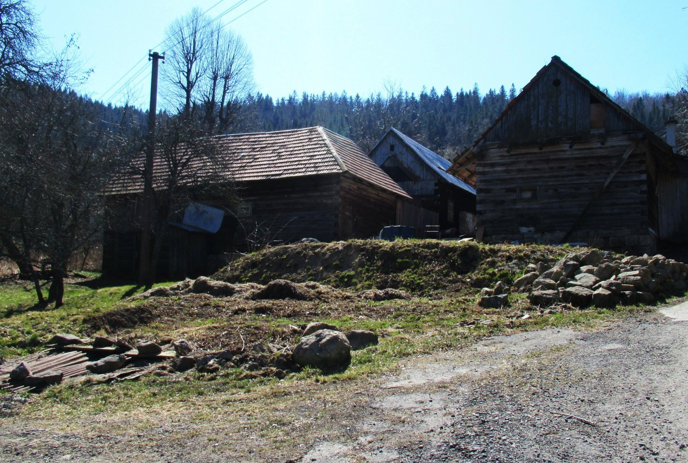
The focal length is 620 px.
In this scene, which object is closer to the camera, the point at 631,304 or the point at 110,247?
the point at 631,304

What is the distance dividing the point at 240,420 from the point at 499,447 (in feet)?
8.12

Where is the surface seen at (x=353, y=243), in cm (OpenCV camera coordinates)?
(23, 32, 1639)

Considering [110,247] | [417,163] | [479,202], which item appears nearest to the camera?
[479,202]

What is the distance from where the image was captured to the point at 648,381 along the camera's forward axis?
607cm

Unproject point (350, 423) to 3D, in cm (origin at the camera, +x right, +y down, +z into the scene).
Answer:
(5, 167, 536)

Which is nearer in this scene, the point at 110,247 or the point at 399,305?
the point at 399,305

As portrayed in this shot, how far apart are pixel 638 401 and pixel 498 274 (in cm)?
774

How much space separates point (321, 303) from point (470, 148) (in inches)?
416

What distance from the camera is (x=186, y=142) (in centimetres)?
2218

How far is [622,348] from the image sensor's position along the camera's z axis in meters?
7.51

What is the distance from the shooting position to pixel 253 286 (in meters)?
14.5

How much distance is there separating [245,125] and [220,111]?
2.56 m

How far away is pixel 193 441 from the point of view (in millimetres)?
5234

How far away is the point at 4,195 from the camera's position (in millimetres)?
13879

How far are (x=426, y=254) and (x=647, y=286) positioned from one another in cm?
499

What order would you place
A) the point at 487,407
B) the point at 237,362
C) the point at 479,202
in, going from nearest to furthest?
the point at 487,407, the point at 237,362, the point at 479,202

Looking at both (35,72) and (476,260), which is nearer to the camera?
(476,260)

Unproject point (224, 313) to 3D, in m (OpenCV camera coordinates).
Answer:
(-2.25, 1.53, 11.53)

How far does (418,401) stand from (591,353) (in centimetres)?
265

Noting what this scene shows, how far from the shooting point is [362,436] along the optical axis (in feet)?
16.4

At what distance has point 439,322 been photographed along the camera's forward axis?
1018cm

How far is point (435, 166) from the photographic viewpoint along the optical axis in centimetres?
3515
